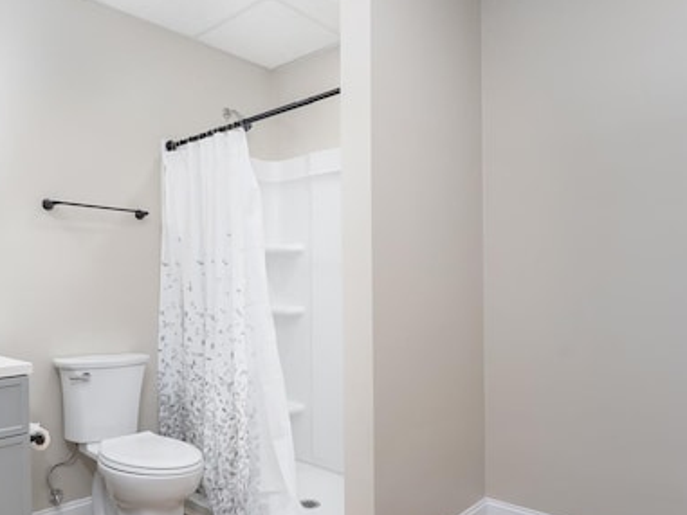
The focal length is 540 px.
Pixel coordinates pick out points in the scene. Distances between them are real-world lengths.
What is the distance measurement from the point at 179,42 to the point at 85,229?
114 cm

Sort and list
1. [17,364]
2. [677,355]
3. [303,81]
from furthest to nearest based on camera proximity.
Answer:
[303,81]
[677,355]
[17,364]

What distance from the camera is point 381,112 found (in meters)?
1.93

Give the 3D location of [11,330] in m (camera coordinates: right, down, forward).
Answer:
(-1.38, 0.30, 2.05)

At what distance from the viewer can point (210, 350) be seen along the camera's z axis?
2.29 metres

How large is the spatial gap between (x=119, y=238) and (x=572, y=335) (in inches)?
80.8

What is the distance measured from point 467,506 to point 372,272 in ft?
4.11

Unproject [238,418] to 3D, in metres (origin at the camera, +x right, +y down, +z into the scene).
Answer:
(-0.44, 0.67, 2.16)

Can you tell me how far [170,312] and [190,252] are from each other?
331mm

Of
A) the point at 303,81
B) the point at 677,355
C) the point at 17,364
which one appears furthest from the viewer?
the point at 303,81

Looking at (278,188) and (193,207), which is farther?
(278,188)

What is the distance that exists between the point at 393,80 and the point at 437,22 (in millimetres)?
469

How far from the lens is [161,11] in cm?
256

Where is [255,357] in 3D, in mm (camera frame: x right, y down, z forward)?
(-373, 417, 2181)

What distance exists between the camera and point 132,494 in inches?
71.9

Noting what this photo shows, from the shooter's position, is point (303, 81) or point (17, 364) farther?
point (303, 81)

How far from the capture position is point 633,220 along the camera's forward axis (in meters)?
2.25

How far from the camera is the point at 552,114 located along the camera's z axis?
2444 mm

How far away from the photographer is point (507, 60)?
8.44 ft

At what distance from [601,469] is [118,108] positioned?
263 centimetres

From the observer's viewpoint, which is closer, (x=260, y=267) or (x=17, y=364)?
(x=17, y=364)

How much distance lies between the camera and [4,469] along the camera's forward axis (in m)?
1.60

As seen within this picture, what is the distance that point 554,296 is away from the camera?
94.7 inches
